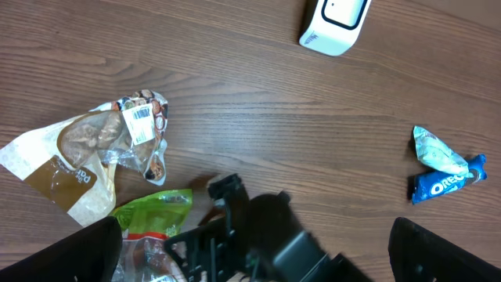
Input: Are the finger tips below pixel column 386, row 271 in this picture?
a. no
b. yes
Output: a.
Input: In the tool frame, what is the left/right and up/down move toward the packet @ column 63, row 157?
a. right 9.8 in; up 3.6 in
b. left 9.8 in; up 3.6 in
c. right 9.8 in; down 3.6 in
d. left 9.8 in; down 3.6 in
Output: d.
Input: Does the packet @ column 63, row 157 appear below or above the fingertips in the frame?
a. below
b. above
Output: b.
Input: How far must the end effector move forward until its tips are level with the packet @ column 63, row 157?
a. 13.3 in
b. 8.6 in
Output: b.
